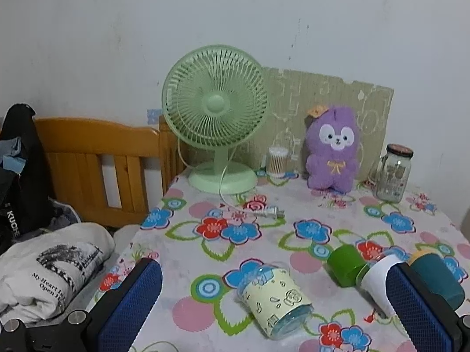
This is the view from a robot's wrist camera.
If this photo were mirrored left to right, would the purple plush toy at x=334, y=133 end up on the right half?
No.
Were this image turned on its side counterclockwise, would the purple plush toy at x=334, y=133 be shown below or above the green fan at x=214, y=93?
Above.
